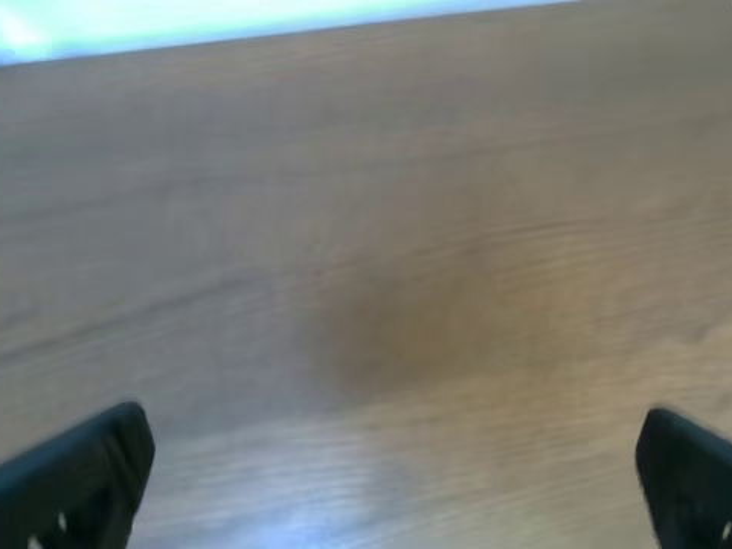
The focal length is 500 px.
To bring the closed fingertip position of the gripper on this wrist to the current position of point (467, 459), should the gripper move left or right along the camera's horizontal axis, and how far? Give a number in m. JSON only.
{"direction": "right", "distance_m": 0.068}

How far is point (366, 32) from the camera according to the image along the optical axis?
1.695 ft

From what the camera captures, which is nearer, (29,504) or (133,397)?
(29,504)

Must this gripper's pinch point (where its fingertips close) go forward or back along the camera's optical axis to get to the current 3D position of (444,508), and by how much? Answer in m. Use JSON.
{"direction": "forward", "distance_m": 0.242}

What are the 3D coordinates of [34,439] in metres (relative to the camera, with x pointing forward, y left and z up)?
(0.360, 0.233, -0.117)

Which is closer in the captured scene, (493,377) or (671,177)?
(493,377)

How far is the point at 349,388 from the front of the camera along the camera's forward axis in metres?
0.374

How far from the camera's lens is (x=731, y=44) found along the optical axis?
20.49 inches

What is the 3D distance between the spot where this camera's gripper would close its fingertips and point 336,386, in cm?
28.2

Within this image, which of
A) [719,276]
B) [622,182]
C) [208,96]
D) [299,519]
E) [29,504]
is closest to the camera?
[29,504]

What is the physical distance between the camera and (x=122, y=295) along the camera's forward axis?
0.402 meters

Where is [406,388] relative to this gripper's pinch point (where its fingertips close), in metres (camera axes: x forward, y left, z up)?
(0.275, -0.026, -0.054)

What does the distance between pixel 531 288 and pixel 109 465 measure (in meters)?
0.368

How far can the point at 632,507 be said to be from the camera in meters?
0.341

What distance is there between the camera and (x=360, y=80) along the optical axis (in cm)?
49.1

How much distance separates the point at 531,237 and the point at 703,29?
344mm

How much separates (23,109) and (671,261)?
1.961 feet

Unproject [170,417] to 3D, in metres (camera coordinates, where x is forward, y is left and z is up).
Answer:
(0.365, 0.141, -0.103)

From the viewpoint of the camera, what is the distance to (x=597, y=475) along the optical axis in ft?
1.149

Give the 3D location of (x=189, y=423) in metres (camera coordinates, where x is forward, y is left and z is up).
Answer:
(0.364, 0.126, -0.107)

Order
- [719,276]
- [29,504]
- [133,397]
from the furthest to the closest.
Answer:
[719,276] → [133,397] → [29,504]

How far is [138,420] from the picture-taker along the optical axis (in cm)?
9.8

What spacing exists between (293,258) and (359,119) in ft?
0.505

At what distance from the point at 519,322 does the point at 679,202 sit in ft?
0.658

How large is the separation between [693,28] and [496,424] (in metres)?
0.492

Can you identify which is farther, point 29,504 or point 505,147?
point 505,147

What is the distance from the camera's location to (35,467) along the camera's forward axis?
2.96 inches
